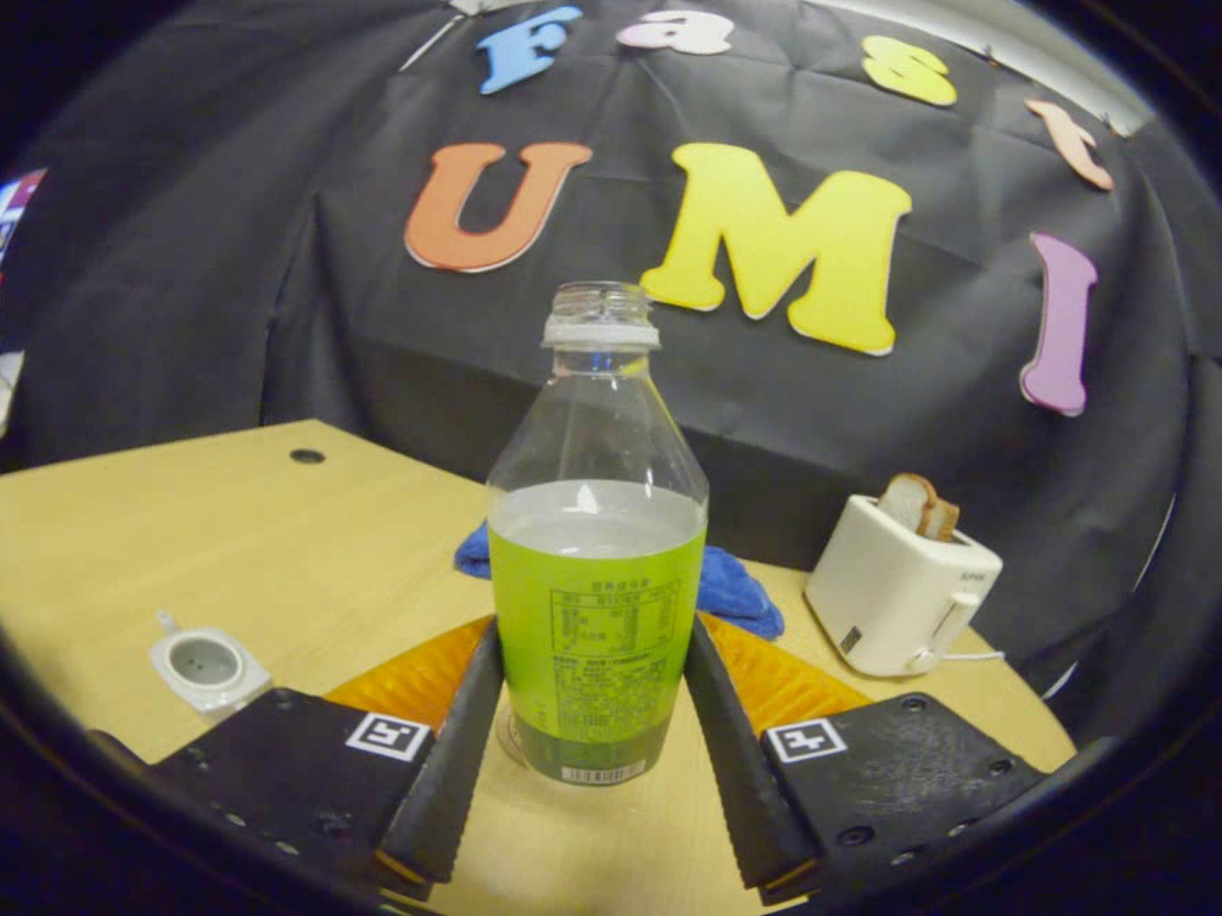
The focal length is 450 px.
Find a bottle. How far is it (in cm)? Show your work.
Pixel: (595, 481)
Opposite edges: (489, 534), (704, 534)
Size in pixels = 704 - 489 = 215 px
Real size: about 5.4 cm
Distance = focal length * real size / size in pixels = 450 * 5.4 / 215 = 11.3 cm
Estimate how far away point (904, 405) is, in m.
0.500
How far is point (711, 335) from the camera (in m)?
0.580
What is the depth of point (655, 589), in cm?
10.1
